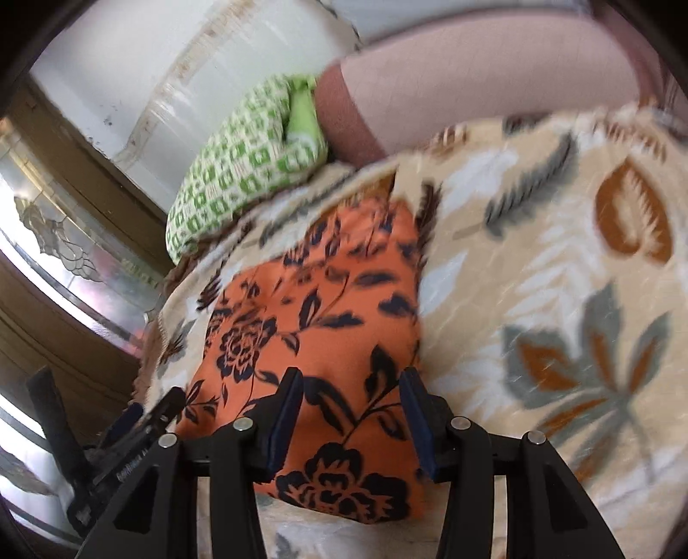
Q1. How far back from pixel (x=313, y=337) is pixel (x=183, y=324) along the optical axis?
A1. 28.9 cm

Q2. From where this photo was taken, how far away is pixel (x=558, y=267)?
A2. 16.2 cm

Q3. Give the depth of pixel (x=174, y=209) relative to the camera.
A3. 54.5 cm

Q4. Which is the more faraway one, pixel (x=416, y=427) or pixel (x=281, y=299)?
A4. pixel (x=281, y=299)

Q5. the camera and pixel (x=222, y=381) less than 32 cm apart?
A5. yes

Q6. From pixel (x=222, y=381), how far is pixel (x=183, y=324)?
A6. 34.6 cm

